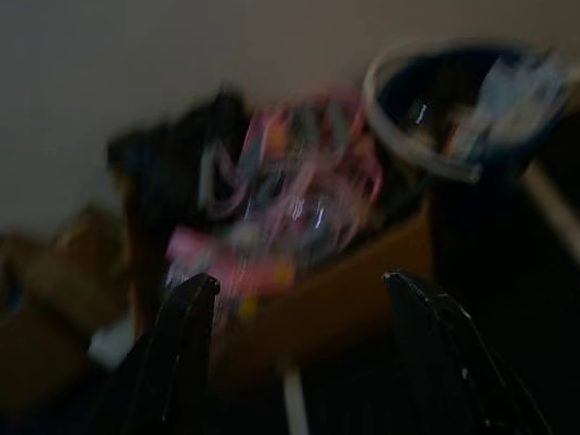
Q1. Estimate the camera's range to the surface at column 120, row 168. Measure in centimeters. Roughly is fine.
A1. 83 cm

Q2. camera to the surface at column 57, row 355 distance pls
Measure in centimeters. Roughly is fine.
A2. 98 cm

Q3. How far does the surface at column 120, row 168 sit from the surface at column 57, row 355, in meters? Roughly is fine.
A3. 0.48 m

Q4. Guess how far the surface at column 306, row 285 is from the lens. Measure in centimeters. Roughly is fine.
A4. 65 cm

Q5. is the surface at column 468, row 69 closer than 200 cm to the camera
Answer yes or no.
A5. yes

